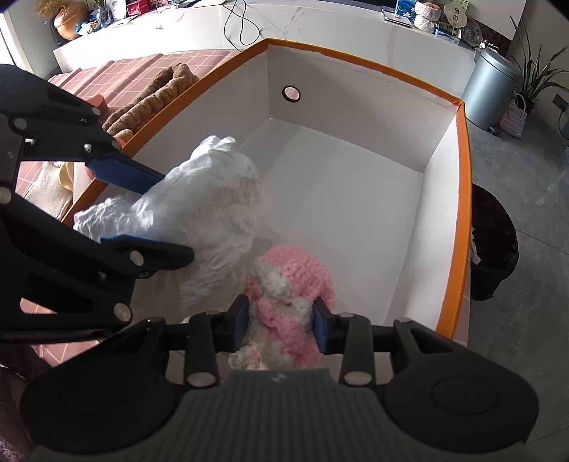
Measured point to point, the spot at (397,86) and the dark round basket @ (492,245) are 20.4 in apart.
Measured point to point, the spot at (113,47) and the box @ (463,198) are 86.4 in apart.
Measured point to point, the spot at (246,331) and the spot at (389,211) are 7.9 in apart.
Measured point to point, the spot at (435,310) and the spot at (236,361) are 4.3 in apart.
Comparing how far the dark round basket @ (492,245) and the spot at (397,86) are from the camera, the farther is the dark round basket @ (492,245).
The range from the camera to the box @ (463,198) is 5.5 in.
